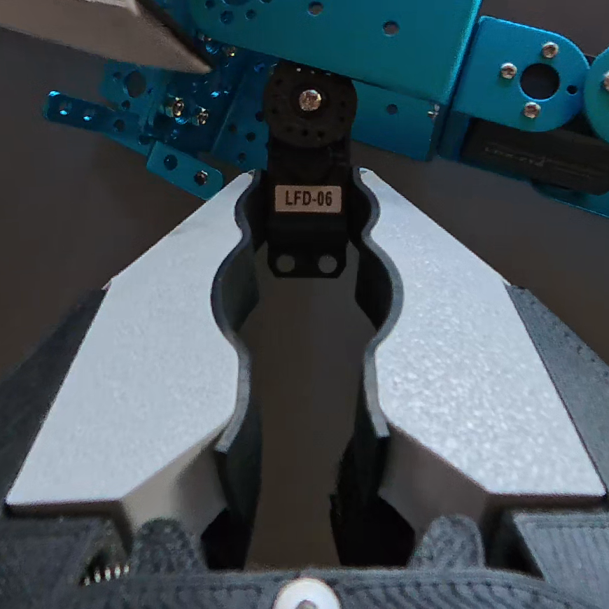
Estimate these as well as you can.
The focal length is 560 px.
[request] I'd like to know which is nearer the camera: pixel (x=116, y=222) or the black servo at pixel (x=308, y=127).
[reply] The black servo at pixel (x=308, y=127).
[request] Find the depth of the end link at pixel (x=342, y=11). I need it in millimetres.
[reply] Roughly 113 millimetres.
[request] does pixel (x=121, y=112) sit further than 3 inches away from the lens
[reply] Yes.
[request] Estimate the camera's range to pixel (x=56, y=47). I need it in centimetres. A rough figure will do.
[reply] Roughly 17 centimetres.
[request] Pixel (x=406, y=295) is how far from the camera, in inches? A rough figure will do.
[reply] Roughly 4 inches.
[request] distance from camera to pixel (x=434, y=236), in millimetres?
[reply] Roughly 106 millimetres.
